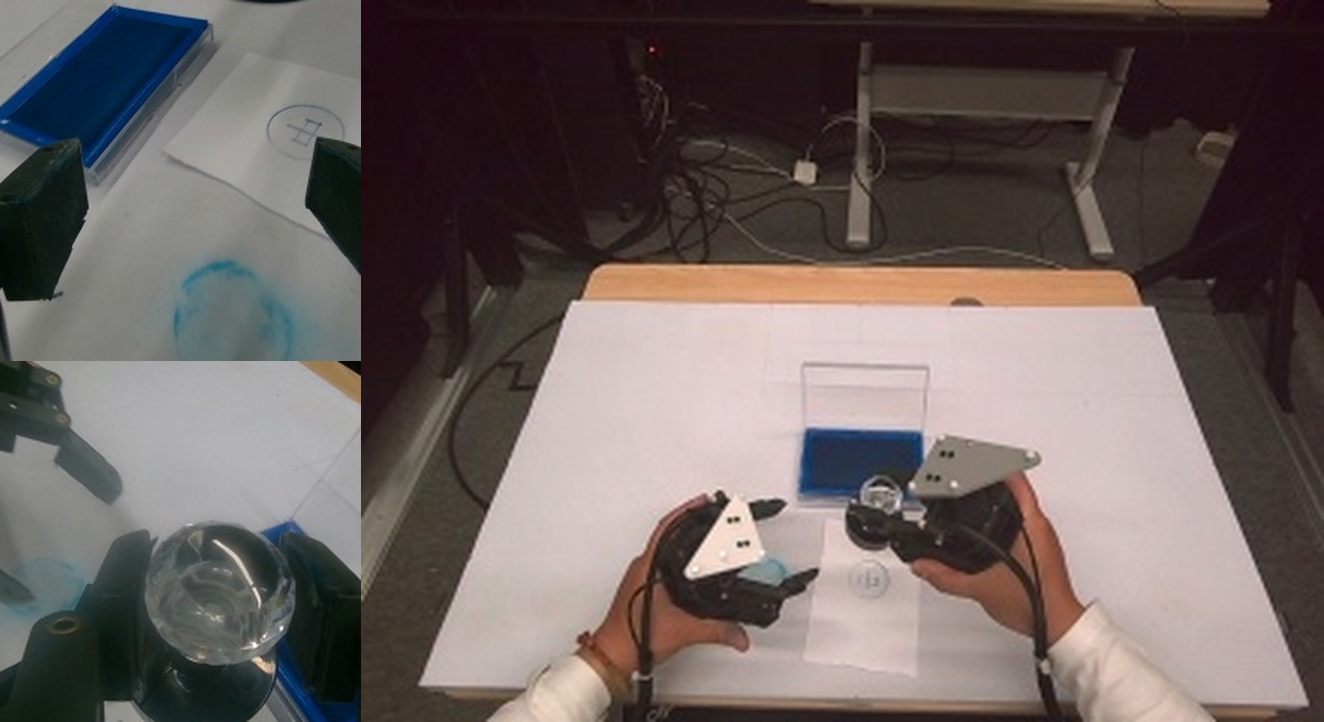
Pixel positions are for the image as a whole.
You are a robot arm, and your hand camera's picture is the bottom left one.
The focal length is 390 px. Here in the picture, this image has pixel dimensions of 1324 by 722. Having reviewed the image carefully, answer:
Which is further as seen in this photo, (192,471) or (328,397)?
(328,397)

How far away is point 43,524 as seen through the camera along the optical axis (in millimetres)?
278

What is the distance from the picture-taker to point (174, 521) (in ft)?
0.961

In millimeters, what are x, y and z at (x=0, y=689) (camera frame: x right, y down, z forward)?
(-31, 26, 66)

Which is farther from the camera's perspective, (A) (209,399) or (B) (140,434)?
(A) (209,399)

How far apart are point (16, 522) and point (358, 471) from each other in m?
0.236

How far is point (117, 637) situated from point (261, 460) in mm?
305

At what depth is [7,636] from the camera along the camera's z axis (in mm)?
221

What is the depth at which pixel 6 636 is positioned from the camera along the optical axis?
0.221m

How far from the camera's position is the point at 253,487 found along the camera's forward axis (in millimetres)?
328

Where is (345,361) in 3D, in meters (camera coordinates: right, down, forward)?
(0.580, -0.630, 1.355)

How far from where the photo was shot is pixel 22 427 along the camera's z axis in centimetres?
19.1

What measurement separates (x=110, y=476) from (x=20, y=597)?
0.078 metres

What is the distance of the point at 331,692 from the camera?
79 mm

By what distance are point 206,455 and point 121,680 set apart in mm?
294

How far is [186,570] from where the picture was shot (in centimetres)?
8.4

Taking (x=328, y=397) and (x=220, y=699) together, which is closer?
(x=220, y=699)
